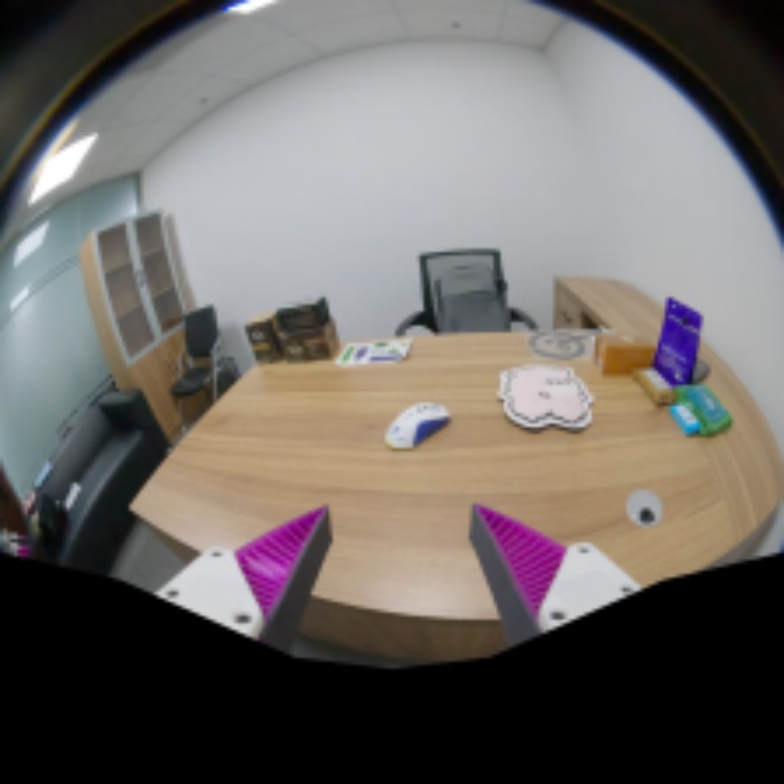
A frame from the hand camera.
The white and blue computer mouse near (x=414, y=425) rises 3 cm from the tabletop.
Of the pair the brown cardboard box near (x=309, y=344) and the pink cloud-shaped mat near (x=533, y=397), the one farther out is the brown cardboard box.
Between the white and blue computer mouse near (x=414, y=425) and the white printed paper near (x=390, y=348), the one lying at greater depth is the white printed paper.
